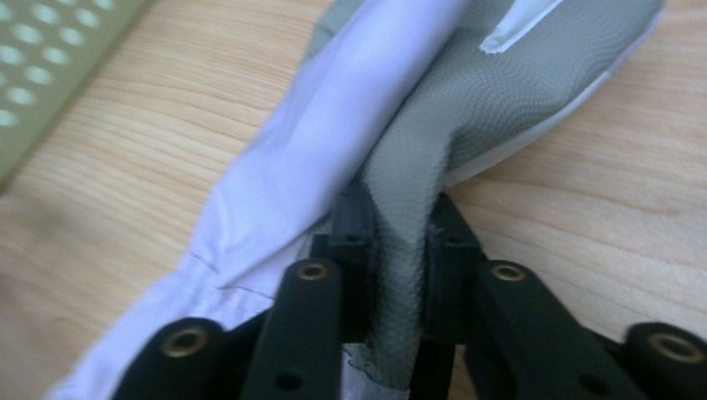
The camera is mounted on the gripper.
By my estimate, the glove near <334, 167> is 9 centimetres from the camera.
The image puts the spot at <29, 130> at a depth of 21 centimetres.
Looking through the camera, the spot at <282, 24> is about 20 centimetres away.
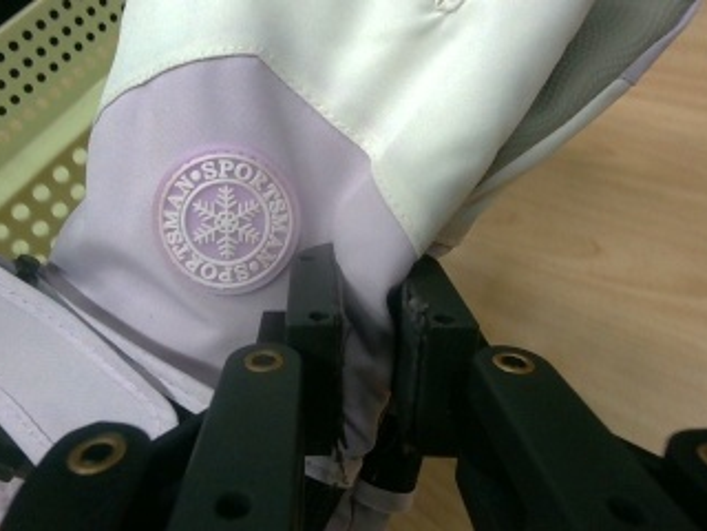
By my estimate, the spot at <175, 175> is 9 centimetres from the camera.
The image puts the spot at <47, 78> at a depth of 40 centimetres.
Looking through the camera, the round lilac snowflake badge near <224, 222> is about 10 centimetres away.
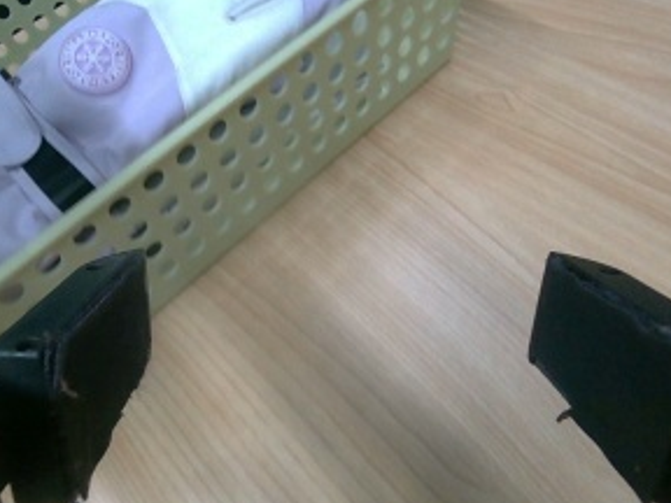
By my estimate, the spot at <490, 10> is 30 centimetres from the camera.
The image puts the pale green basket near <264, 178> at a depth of 22 centimetres.
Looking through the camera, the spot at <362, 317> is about 22 centimetres away.
